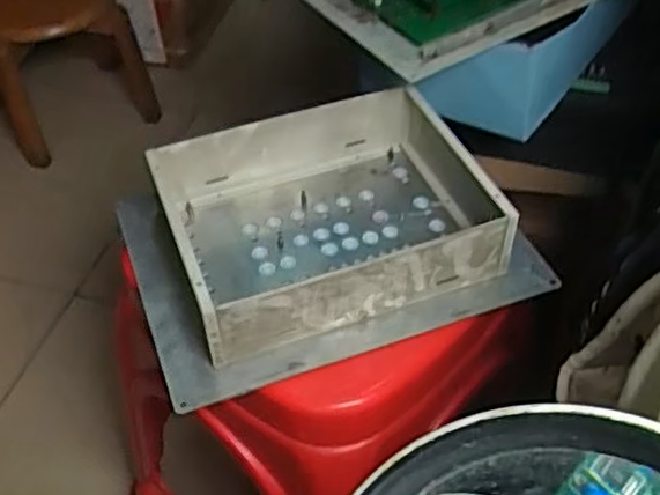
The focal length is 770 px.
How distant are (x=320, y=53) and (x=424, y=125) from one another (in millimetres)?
750

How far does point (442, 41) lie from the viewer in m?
0.624

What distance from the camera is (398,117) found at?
2.191 feet

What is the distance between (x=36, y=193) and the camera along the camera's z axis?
1413mm

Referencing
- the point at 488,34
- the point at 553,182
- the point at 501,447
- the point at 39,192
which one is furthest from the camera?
the point at 39,192

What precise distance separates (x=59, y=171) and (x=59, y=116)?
10.8 cm

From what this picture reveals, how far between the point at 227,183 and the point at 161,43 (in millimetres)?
931

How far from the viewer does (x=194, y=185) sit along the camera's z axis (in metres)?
0.648

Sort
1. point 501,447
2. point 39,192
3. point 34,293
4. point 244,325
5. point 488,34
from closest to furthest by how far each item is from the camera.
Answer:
1. point 501,447
2. point 244,325
3. point 488,34
4. point 34,293
5. point 39,192

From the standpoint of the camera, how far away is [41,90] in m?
1.437

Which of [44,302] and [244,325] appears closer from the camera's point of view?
[244,325]

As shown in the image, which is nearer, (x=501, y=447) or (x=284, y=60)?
(x=501, y=447)

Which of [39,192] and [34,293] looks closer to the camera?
[34,293]

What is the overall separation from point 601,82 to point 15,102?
0.949m

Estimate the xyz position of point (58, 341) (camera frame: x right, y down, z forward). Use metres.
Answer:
(-0.414, 0.143, 1.164)

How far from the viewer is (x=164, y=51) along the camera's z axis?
1.504 metres

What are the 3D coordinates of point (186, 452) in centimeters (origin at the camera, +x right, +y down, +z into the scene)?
(-15.4, 22.1, 82.6)

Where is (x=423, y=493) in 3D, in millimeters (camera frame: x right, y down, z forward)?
(18, 48, 152)

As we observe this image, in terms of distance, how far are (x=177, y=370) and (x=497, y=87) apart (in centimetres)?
34.7

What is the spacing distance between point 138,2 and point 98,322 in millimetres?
636

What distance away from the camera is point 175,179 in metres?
0.635

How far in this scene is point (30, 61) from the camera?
5.001ft

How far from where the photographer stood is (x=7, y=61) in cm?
121.1
